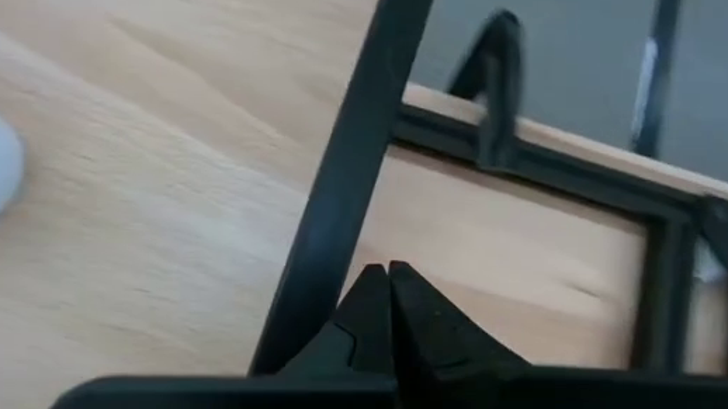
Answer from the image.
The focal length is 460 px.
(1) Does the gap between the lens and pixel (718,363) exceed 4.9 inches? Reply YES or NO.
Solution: YES.
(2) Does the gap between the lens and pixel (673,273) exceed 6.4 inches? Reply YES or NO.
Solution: YES.
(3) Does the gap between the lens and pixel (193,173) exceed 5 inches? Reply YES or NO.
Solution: YES.
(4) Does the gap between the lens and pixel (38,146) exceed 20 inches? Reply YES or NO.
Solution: NO.
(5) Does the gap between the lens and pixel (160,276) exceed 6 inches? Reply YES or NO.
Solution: YES.
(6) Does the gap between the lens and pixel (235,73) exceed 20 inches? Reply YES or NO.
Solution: NO.
